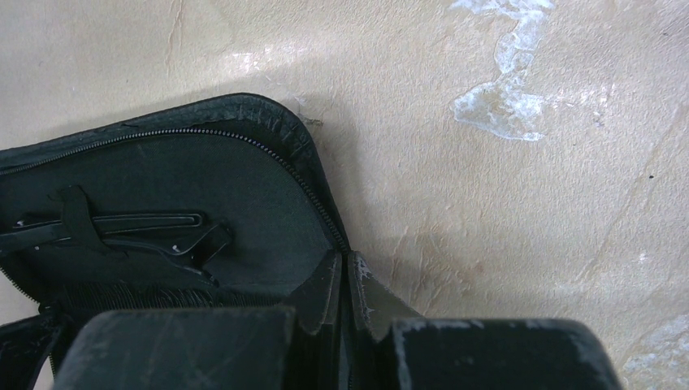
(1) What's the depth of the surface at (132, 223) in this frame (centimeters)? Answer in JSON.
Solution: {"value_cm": 17.9}
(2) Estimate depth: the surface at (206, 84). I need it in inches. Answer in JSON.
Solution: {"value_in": 6.6}
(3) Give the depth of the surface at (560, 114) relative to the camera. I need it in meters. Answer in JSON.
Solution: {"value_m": 0.123}
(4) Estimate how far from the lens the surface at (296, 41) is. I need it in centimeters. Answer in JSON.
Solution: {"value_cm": 15.0}
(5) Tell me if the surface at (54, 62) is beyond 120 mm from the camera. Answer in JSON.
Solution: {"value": true}
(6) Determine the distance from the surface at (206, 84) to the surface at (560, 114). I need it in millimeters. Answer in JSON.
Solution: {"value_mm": 152}
